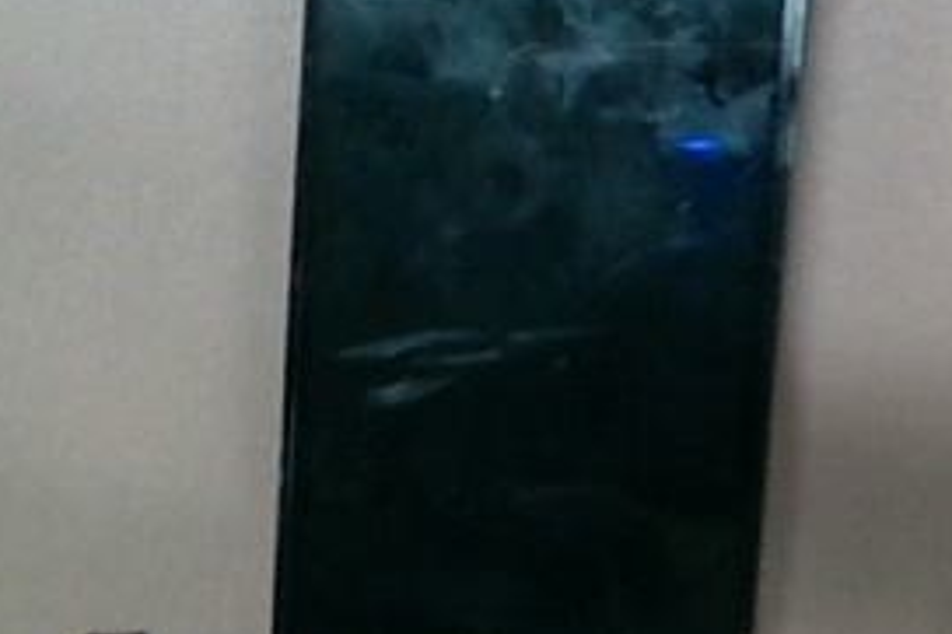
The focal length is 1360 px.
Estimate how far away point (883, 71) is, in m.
0.203
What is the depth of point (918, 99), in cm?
20.2
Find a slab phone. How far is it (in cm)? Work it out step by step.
Location: (540, 306)
Endpoints: (289, 293), (778, 322)
Apparent span = sqrt((778 - 289)**2 + (322 - 293)**2) = 490 px
Physical span ~ 7.0 cm
Depth = focal length * physical span / apparent span = 1360 * 7.0 / 490 = 19.4 cm
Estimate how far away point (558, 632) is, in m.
0.192
